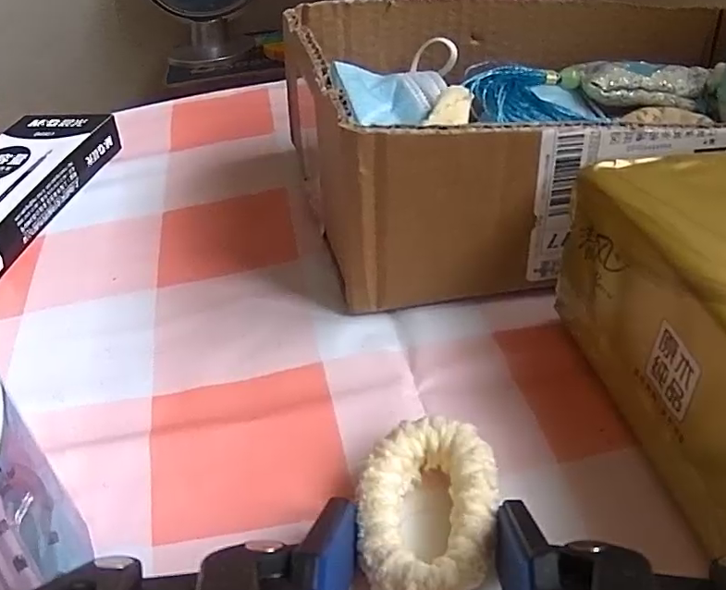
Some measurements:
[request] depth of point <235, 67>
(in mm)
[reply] Point <235, 67> sits about 978 millimetres away.
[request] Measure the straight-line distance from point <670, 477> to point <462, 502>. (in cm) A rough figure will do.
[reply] Close to 6 centimetres.
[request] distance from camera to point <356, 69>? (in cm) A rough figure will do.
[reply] Somewhere near 29 centimetres.
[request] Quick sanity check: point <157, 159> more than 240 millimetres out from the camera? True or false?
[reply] True.
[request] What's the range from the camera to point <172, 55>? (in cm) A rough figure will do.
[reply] It's about 101 centimetres away.
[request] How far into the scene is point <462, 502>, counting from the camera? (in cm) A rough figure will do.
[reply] The camera is 14 centimetres from point <462, 502>.
